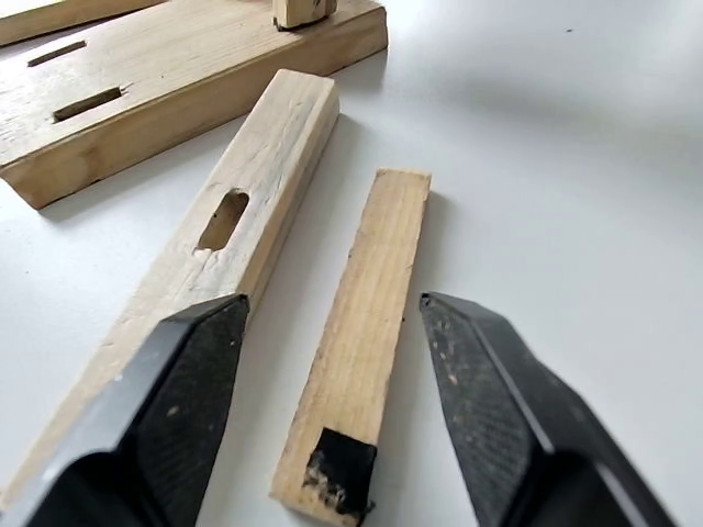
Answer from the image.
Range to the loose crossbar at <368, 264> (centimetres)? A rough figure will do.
Around 12 cm.
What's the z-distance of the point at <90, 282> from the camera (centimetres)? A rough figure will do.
Around 14 cm.
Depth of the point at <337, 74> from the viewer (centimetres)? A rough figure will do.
Around 22 cm.
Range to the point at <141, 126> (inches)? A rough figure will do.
Around 7 in.
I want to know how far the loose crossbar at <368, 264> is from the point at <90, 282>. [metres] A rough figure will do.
Around 0.11 m.
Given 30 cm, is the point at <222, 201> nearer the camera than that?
Yes.
